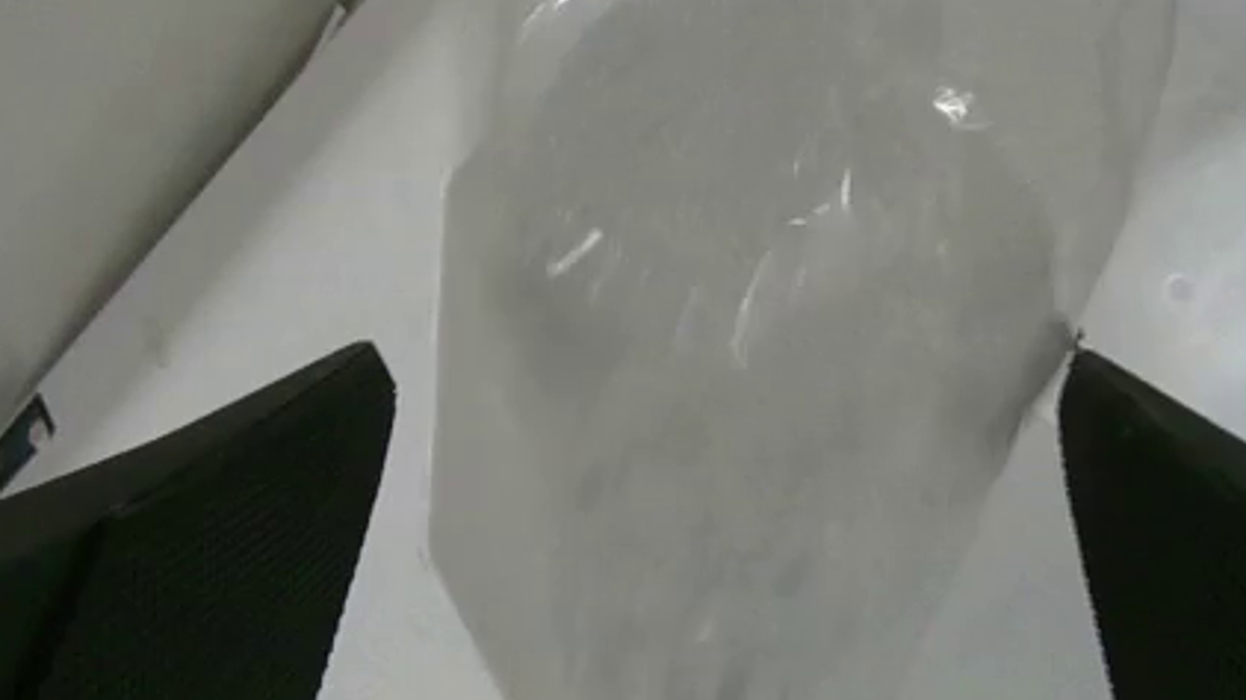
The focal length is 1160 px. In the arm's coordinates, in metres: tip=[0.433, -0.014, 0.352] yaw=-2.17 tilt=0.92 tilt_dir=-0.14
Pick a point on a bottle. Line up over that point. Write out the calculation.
Bottle: pixel (792, 190)
Going straight down, the gripper lands at: (1200, 225)
Gap right in the picture ≈ -0.023 m
Gap up in the picture ≈ 0.021 m
Picture right, in the arm's axes = (cos(yaw), sin(yaw)) = (cos(-2.17), sin(-2.17)) = (-0.564, -0.826)
Picture up, in the arm's axes = (-sin(yaw), cos(yaw)) = (0.826, -0.564)
Move = gap right × picture right + gap up × picture up = -0.023 × (-0.564, -0.826) + 0.021 × (0.826, -0.564) = (0.030, 0.007) m
Target = tip + move = (0.433, -0.014) + (0.030, 0.007) = (0.463, -0.007) m
Distance to move = √(0.030² + 0.007²) = 0.031 m
Already lined up (within 0.02 m)? 0.031 ≥ 0.02, so no
